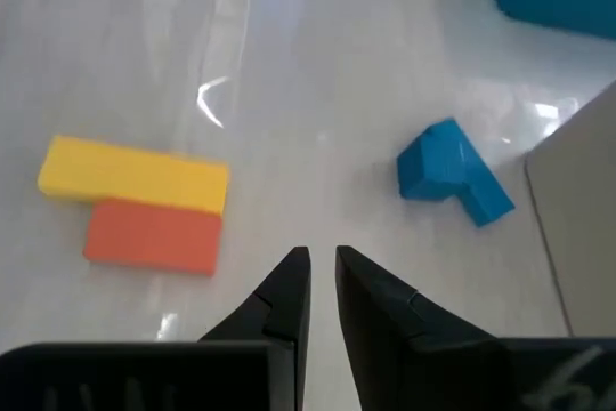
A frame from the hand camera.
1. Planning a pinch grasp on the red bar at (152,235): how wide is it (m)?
0.028 meters
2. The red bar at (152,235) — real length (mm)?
60 millimeters
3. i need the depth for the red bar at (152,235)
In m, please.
0.176 meters
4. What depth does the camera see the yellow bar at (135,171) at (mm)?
185 millimeters
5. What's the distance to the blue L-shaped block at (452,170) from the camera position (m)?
0.218 meters
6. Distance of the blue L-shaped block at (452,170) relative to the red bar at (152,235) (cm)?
16.9 centimeters
